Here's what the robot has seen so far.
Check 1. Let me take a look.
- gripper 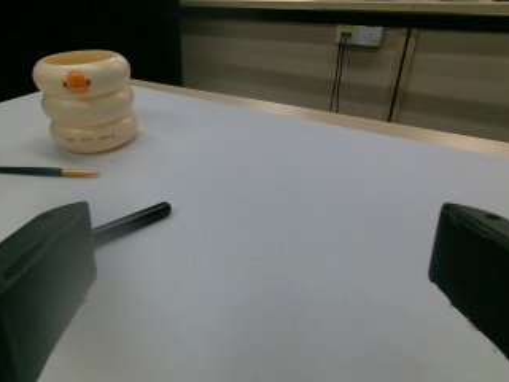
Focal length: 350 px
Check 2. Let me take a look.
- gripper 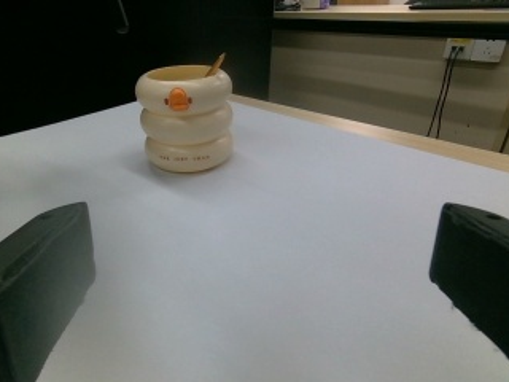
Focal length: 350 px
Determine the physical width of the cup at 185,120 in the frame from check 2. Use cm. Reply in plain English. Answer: The span of the cup at 185,120 in the frame from check 2 from edge to edge is 9.6 cm.
